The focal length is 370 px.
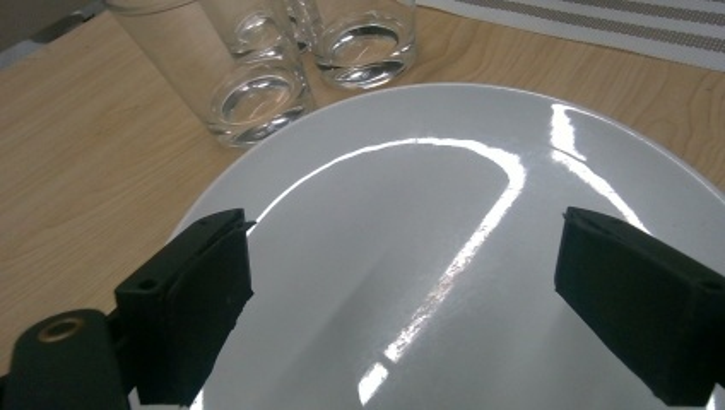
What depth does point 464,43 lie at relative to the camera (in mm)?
226

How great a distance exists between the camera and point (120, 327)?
0.06m

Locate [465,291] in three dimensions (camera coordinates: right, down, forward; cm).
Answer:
(3.7, 3.2, 13.6)

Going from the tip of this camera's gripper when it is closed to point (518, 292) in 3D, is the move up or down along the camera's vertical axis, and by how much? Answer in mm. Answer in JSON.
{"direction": "down", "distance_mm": 24}

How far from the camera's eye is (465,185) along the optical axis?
0.16m

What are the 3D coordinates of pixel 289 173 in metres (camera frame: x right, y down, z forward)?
(-0.034, -0.014, 0.171)

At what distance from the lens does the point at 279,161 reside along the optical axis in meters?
0.17

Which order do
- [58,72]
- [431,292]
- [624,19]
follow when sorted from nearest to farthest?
1. [431,292]
2. [624,19]
3. [58,72]

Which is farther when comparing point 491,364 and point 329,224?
point 329,224

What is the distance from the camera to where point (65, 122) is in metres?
0.26

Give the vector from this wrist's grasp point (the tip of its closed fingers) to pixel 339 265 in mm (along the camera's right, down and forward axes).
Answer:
(-19, 17, 37)

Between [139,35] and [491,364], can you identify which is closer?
[491,364]

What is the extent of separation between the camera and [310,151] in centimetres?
17.3

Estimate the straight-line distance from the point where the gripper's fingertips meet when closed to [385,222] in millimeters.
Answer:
44

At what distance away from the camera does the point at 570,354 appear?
0.12 m

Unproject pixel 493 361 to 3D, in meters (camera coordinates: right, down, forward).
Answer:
(0.042, 0.051, 0.121)

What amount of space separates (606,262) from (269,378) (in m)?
0.11

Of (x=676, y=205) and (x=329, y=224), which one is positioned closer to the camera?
(x=676, y=205)

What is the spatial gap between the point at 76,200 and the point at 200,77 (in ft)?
0.38

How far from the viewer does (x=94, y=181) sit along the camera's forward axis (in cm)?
21.8

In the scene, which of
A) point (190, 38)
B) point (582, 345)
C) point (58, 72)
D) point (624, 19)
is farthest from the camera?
point (58, 72)

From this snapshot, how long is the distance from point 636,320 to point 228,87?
175mm

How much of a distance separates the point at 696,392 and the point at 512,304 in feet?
0.21

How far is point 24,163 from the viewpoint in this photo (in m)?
0.24

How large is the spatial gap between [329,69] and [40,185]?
7.55 inches

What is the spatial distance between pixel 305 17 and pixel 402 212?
12.5 cm

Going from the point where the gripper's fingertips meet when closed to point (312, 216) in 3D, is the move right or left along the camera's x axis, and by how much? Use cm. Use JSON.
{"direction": "left", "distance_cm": 3.2}
